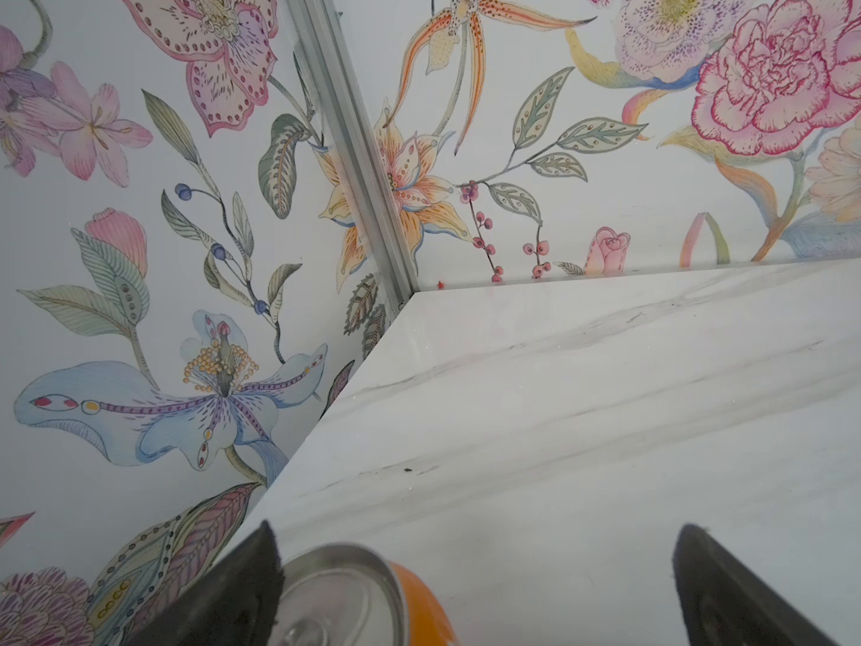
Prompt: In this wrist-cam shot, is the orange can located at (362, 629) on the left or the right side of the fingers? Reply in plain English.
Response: To center on the orange can located at (362, 629), the arm must translate left.

